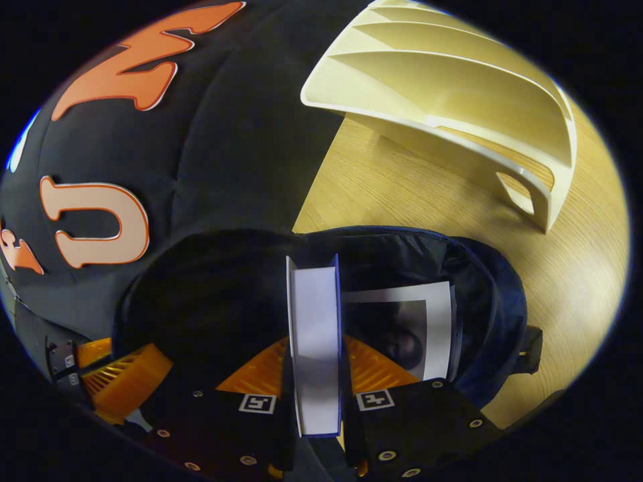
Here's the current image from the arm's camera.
The 3D distance between pixel 167,120 and the blue-covered book @ 315,321 comes to 40.7 cm.
The blue-covered book @ 315,321 sits 12.6 cm from the camera.
The z-distance from the camera to pixel 206,152 is 32.6 cm.
Out of pixel 255,163 and pixel 423,161, the one further from the camera is pixel 255,163.
The distance between the lens and pixel 266,380 is 8.4 cm.
The camera sees pixel 167,120 at a depth of 23.9 cm.
Straight-line distance, pixel 288,217 to pixel 266,380: 47.2 cm.
From the look of it, pixel 288,217 is 52.9 cm from the camera.
